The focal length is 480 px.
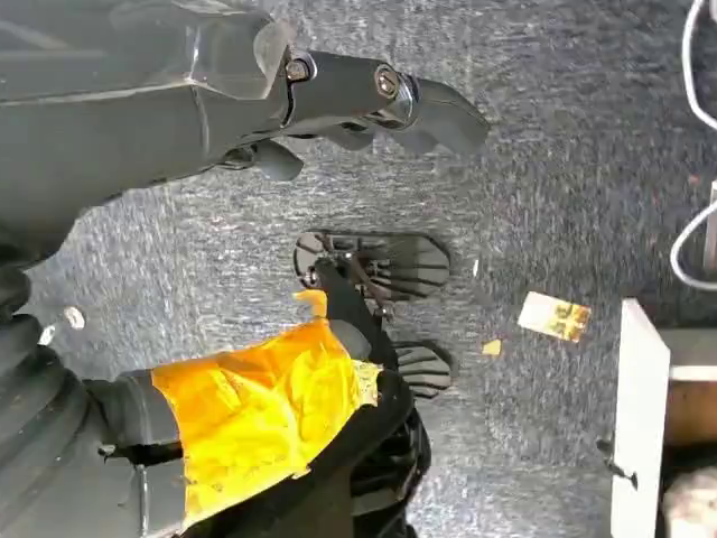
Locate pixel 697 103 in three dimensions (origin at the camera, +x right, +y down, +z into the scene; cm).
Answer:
(38.5, -18.8, 53.2)

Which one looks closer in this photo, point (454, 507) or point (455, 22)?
point (455, 22)

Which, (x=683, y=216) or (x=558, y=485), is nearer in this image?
(x=683, y=216)

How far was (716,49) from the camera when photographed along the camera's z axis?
51.3 centimetres

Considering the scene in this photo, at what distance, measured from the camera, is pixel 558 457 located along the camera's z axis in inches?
29.01

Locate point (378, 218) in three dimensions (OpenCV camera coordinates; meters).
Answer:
(0.029, -0.074, 0.699)

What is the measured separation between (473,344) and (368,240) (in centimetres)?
22.2

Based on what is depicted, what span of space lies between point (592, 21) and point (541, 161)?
0.164 metres

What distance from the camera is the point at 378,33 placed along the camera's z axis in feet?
2.035

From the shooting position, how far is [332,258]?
712 millimetres

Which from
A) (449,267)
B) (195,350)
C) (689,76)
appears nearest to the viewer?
(689,76)

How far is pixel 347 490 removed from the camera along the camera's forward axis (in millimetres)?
288

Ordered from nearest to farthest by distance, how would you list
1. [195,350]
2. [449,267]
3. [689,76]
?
[689,76]
[449,267]
[195,350]

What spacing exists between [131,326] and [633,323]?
33.49 inches

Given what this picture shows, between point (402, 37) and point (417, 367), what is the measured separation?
0.471 metres

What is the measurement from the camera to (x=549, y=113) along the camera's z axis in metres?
0.585

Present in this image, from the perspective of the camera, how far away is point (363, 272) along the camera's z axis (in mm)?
677

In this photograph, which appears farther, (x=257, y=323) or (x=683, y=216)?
(x=257, y=323)

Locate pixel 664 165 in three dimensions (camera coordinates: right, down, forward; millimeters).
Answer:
(366, -124, 561)

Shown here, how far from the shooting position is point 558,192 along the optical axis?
61.0 centimetres

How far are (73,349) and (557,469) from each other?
3.125ft

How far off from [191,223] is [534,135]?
0.549 meters

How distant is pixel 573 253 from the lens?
2.058ft
